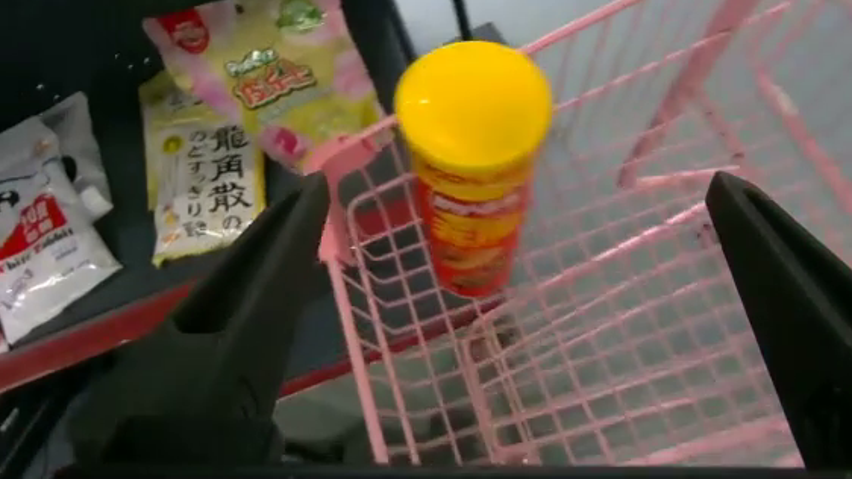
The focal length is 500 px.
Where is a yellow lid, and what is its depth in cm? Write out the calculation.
Pixel: (473, 108)
Opposite edges: (396, 107), (551, 107)
Size in pixels = 551 - 396 = 155 px
Actual size ~ 6.5 cm
Depth = focal length * actual size / size in pixels = 500 * 6.5 / 155 = 21.0 cm
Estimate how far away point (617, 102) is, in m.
1.115
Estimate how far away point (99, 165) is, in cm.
59.6
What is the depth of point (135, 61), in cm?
61.7
